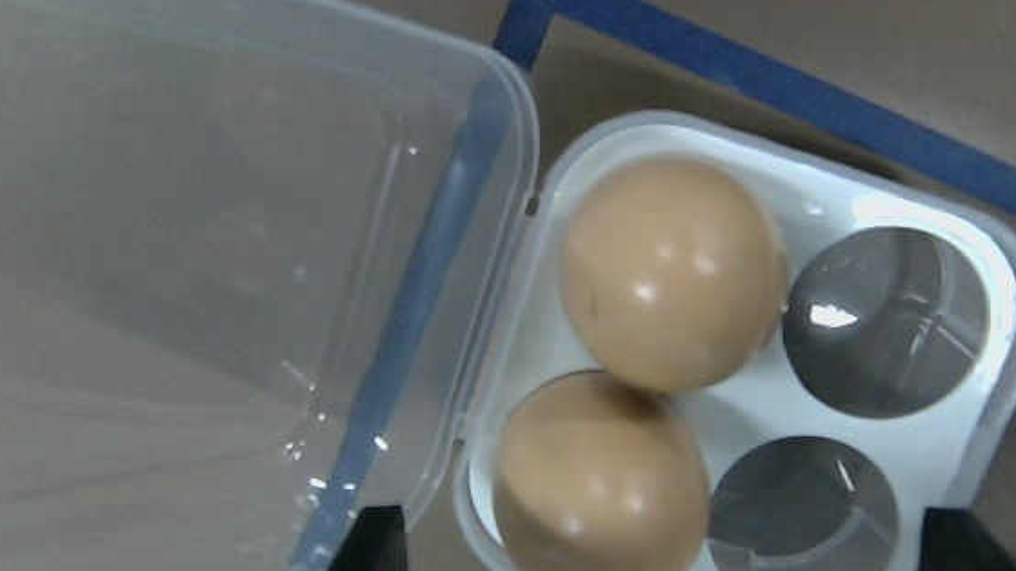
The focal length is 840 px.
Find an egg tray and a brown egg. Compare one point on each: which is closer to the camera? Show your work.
Egg tray: at (869, 411), depth ≈ 17.4 cm
Brown egg: at (602, 488), depth ≈ 14.5 cm
Depths: 14.5 < 17.4
Closer: brown egg
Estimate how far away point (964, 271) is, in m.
0.171
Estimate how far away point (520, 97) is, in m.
0.189
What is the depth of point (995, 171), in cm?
19.2
